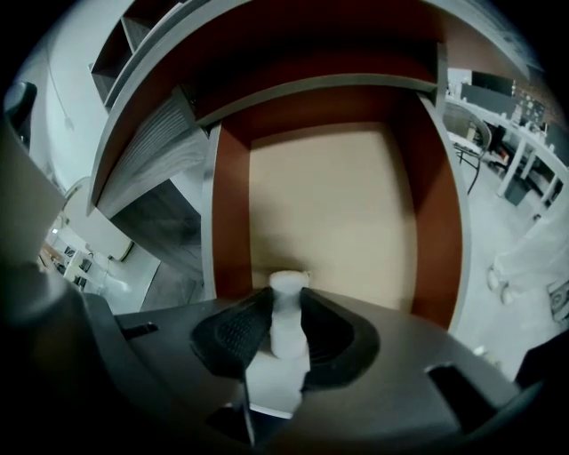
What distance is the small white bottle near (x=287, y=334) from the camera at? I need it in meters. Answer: 0.109
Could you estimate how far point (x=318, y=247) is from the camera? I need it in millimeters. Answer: 126
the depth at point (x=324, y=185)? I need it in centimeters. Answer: 12.8
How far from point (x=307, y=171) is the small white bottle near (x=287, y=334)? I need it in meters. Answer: 0.166
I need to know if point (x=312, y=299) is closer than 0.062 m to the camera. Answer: no
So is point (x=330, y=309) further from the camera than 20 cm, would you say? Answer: no
